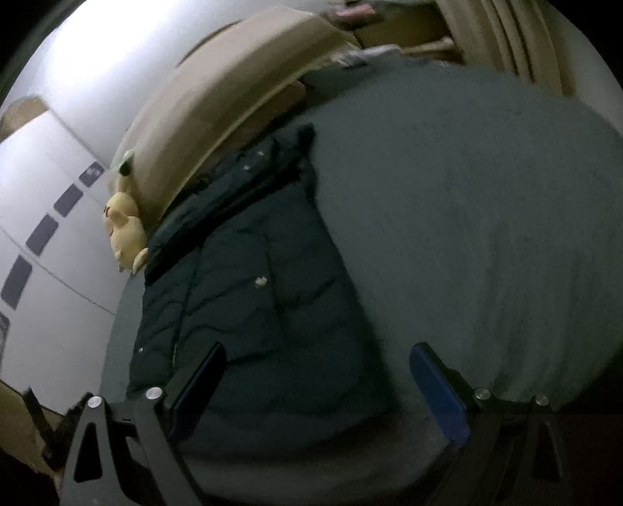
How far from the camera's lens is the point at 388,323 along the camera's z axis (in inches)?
6.95

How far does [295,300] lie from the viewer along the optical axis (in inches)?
8.51

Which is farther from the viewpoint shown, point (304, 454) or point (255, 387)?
point (255, 387)

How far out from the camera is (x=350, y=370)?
158 millimetres

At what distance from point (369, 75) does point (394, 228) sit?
724 mm

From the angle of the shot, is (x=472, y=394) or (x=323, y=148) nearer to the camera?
(x=472, y=394)

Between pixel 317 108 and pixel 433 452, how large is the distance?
2.481ft

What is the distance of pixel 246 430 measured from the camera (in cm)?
16.4

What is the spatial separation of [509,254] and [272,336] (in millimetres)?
212

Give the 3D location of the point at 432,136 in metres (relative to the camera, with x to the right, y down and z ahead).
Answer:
(0.159, -0.185, 0.252)

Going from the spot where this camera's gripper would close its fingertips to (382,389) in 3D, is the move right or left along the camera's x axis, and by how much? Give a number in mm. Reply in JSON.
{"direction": "right", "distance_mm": 46}

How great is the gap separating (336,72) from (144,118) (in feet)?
2.929

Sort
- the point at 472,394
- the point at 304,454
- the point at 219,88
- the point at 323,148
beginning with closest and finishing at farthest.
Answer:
the point at 472,394 → the point at 304,454 → the point at 323,148 → the point at 219,88

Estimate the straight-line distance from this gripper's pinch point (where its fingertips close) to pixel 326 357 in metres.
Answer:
0.050

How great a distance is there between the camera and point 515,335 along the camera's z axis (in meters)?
0.115

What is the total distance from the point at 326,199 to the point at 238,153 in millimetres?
418

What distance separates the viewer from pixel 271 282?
24.3 cm

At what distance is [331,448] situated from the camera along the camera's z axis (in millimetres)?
140

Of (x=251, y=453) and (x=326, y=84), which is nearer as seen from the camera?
(x=251, y=453)

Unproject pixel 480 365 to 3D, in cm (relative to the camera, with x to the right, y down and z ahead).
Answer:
(11.0, 6.1, 12.2)

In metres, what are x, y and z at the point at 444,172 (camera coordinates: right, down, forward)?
(0.140, -0.109, 0.212)

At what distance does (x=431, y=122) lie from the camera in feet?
0.886

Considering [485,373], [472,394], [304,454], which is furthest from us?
[304,454]

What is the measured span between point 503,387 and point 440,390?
8.3 centimetres

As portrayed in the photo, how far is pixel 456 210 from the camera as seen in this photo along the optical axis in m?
0.184

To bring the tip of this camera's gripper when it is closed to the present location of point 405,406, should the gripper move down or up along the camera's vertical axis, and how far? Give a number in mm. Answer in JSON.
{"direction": "down", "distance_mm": 54}

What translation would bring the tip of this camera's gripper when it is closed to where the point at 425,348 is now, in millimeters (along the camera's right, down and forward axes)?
(51, -1, -29)
